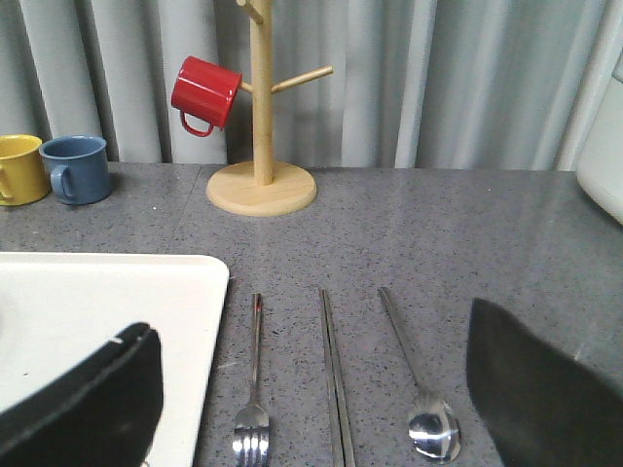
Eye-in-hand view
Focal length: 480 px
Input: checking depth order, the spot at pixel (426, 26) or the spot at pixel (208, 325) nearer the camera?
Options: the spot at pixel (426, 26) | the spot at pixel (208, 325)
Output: the spot at pixel (208, 325)
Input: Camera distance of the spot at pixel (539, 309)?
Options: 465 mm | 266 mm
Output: 465 mm
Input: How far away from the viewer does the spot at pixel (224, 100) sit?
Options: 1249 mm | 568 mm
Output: 568 mm
